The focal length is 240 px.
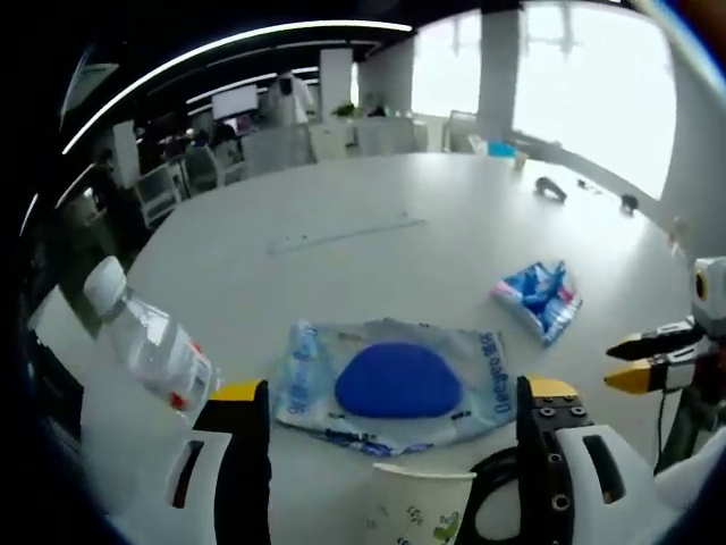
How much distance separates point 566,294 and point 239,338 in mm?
449

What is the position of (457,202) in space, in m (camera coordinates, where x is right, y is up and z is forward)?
(0.170, 0.181, 0.534)

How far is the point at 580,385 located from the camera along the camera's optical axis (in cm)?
18.6

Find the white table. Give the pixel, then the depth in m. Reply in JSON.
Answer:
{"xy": [376, 216], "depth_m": 0.467}

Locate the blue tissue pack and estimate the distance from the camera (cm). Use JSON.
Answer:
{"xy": [538, 298], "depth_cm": 25.4}

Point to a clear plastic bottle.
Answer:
(146, 335)

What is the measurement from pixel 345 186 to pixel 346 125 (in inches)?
120.97

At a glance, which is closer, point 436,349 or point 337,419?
point 337,419

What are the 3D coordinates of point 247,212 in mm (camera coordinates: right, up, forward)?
(-342, 164, 511)

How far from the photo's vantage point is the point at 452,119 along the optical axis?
1454mm

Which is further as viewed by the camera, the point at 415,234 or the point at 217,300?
the point at 415,234

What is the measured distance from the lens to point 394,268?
13.46 inches

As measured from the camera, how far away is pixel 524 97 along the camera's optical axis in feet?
5.416

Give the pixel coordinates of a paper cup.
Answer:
[422, 500]

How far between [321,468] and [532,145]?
2732 millimetres

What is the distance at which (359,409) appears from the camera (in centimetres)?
18.1

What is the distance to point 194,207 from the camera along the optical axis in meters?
0.602

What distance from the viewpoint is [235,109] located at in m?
1.956

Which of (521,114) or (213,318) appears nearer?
(213,318)

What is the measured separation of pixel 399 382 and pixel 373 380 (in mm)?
23

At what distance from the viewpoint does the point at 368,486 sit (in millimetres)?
136
